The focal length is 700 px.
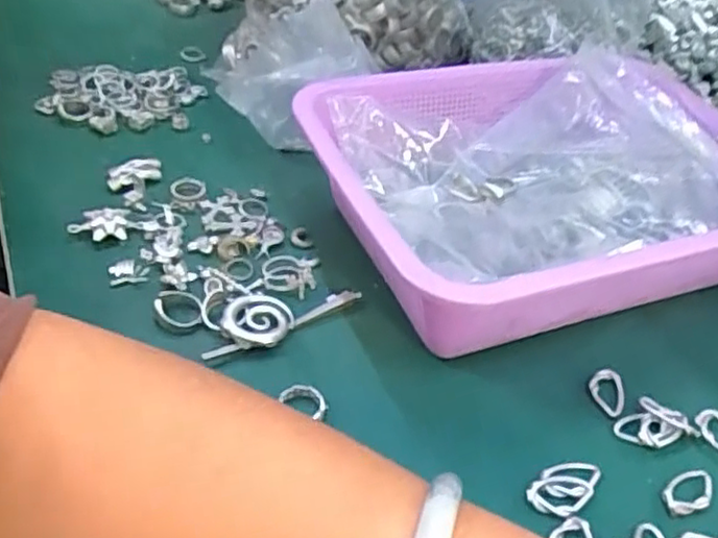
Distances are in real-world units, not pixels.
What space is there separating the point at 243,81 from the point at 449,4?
19.4 centimetres

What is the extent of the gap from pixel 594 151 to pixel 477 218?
0.100m

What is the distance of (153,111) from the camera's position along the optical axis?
1.840 feet

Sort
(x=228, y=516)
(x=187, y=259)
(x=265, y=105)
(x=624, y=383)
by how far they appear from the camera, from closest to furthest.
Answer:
1. (x=228, y=516)
2. (x=624, y=383)
3. (x=187, y=259)
4. (x=265, y=105)

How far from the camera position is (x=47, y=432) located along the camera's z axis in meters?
0.203

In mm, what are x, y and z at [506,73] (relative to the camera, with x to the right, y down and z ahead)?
(109, -144, 511)

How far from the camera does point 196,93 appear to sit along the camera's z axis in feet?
1.942

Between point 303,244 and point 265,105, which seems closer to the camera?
point 303,244

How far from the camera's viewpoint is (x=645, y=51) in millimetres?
737

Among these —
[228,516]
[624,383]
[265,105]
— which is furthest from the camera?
[265,105]

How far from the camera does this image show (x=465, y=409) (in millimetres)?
373

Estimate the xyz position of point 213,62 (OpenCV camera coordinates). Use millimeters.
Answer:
(-131, -187, 638)

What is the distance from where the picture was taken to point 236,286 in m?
0.420

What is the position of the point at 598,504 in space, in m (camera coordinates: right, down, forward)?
(0.116, 0.114, 0.333)

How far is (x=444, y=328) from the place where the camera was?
35.2cm

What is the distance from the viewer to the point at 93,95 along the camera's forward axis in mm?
563

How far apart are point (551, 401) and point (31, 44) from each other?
1.672 feet

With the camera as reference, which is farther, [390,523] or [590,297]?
[590,297]

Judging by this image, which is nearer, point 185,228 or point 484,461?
point 484,461

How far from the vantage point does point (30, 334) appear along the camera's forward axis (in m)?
0.219

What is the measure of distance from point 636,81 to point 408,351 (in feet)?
0.788

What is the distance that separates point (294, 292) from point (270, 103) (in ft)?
0.587

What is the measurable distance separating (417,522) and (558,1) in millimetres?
539
